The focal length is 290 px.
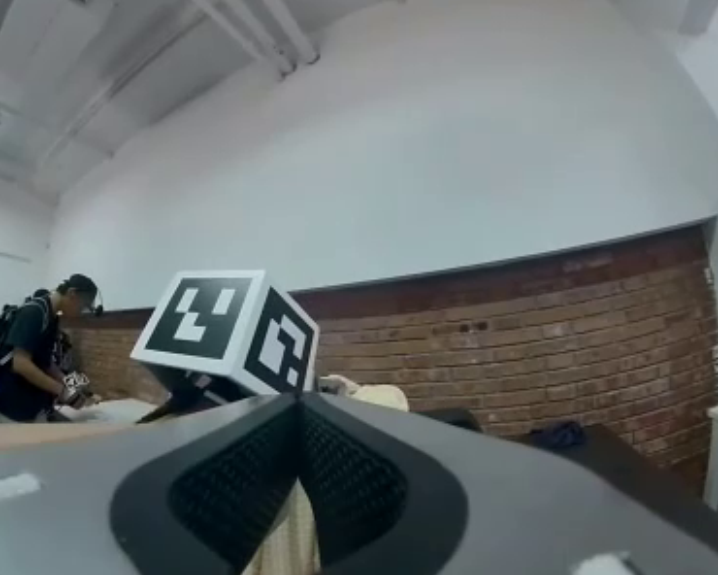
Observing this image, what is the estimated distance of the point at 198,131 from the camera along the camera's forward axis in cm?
169.2

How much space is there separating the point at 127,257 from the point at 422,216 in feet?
6.987

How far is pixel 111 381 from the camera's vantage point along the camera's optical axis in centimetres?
192.6

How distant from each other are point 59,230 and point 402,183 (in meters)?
4.078

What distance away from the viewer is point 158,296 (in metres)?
1.644

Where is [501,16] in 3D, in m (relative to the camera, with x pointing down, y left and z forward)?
(-1.339, -0.805, 1.104)

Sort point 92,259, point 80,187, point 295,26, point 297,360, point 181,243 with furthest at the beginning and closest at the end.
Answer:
point 80,187 → point 92,259 → point 181,243 → point 295,26 → point 297,360

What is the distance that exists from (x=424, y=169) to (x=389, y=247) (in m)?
0.363

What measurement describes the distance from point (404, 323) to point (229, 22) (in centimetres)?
173.8

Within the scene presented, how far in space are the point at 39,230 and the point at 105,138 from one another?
191.9 cm

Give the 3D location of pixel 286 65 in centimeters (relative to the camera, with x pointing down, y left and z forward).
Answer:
(-133.5, 39.5, 142.7)

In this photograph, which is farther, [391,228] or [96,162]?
[96,162]

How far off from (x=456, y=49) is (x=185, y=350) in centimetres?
168.4

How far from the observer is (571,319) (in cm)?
106.4

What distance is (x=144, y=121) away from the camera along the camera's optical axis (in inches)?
73.69

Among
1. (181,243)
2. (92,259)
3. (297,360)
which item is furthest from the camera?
(92,259)

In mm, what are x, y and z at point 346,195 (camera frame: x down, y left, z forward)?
(-416, 51, 1285)

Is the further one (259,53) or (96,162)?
(96,162)

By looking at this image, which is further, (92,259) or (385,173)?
(92,259)

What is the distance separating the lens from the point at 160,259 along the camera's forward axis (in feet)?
5.468

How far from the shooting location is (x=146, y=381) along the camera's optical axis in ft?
5.839

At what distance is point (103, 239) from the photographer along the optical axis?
1979 millimetres

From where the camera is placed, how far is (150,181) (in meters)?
1.817
